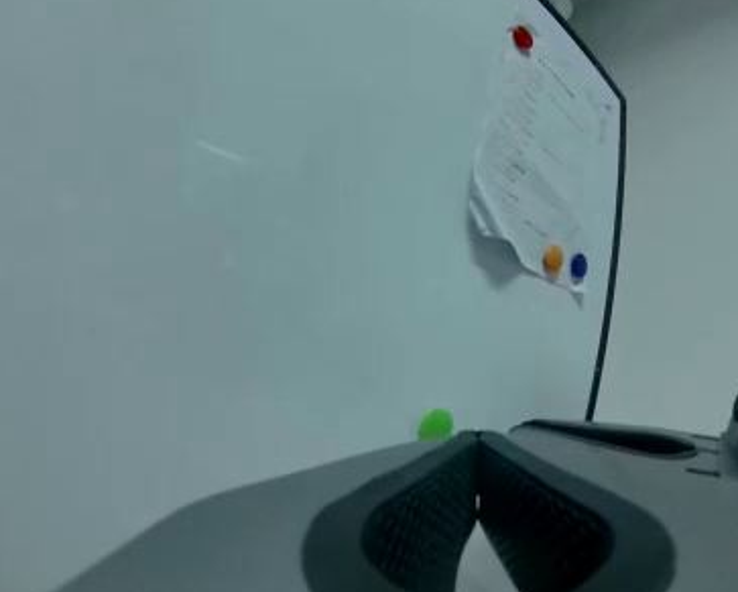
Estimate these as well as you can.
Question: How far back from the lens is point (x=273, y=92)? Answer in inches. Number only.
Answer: 7

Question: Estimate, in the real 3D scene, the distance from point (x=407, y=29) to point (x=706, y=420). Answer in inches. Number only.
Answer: 44

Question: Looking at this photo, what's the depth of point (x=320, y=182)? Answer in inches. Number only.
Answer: 8

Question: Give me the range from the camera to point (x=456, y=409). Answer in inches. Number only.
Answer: 10

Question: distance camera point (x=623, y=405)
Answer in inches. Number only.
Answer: 29

